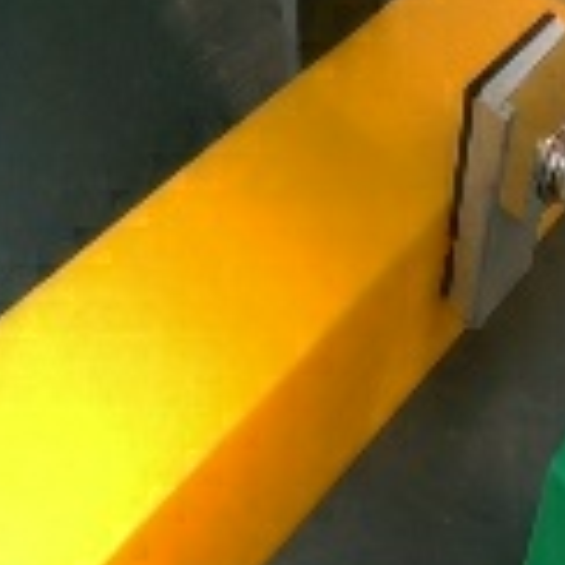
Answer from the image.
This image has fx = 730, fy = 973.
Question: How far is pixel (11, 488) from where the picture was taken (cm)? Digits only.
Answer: 9.7

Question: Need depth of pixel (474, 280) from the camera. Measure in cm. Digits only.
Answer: 12.1

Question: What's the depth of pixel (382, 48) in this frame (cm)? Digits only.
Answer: 14.0

